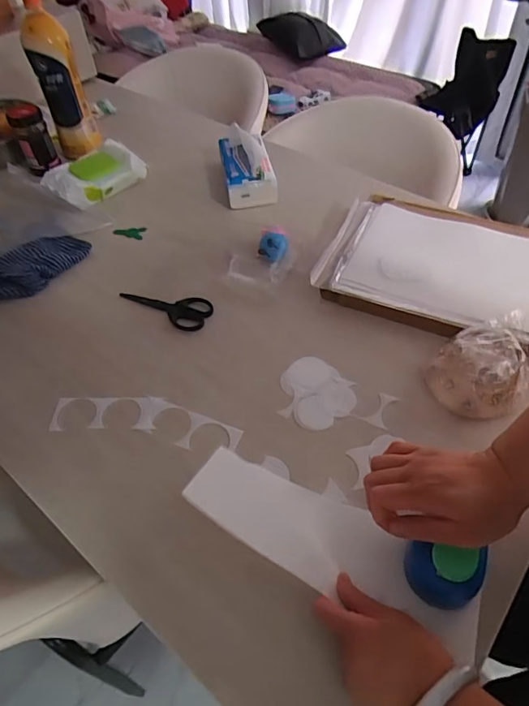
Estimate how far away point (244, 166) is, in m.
0.840
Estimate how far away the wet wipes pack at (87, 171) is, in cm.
91.0
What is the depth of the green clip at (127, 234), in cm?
84.1
